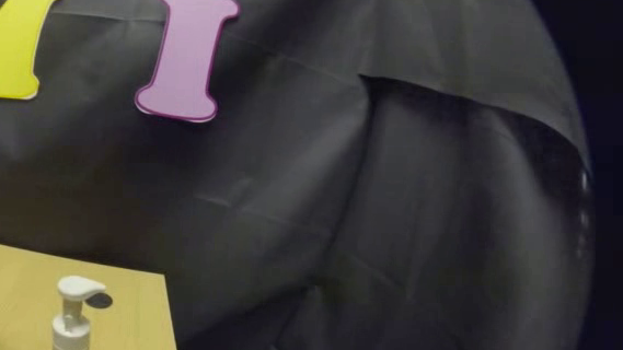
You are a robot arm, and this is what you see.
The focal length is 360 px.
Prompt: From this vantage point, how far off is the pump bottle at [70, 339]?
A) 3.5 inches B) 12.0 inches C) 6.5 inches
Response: B) 12.0 inches

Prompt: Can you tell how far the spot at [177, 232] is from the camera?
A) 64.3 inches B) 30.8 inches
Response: B) 30.8 inches

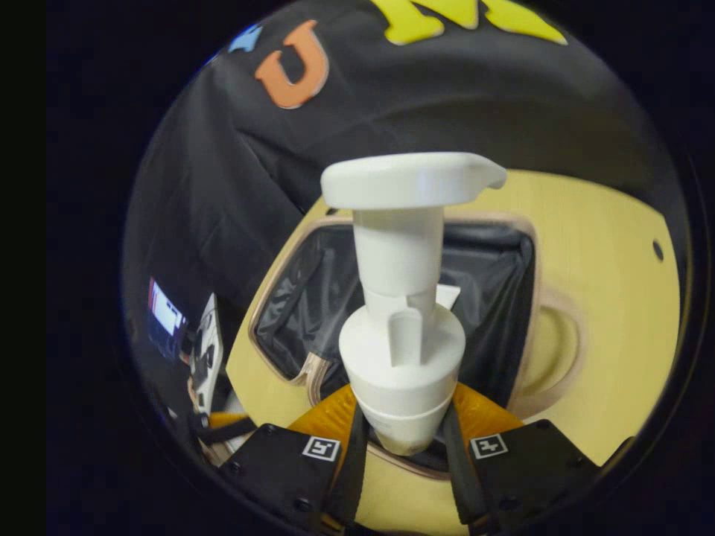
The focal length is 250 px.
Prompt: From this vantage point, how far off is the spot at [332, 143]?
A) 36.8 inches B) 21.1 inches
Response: B) 21.1 inches

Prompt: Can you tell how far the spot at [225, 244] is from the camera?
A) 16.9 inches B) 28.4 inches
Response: B) 28.4 inches

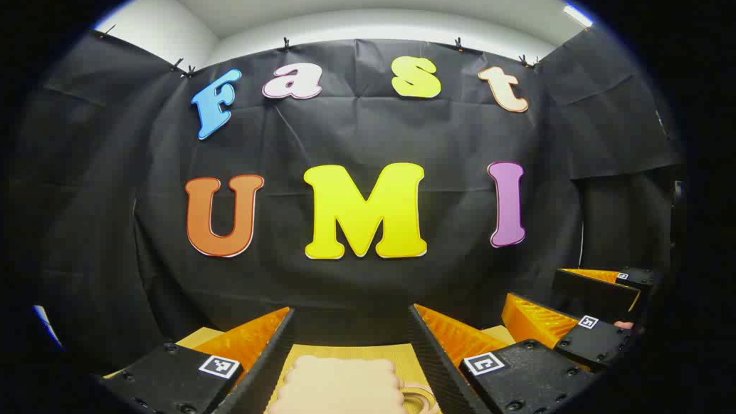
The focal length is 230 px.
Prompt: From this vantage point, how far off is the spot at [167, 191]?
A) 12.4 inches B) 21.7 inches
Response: B) 21.7 inches

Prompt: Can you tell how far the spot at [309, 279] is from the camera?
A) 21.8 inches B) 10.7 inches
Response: A) 21.8 inches

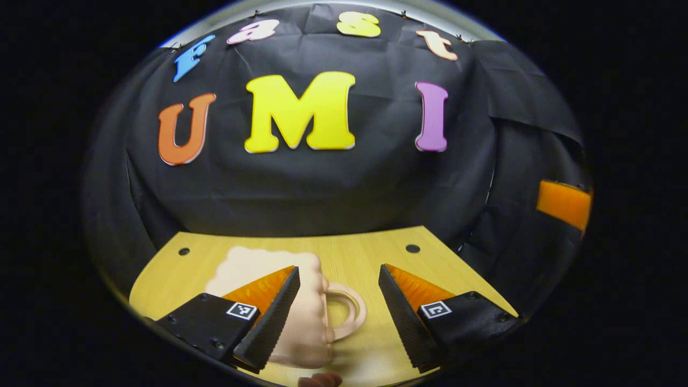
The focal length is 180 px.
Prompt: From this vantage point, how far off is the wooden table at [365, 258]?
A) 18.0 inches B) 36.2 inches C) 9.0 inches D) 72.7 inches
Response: A) 18.0 inches

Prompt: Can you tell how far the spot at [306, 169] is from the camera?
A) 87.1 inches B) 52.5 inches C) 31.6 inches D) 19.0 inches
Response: D) 19.0 inches

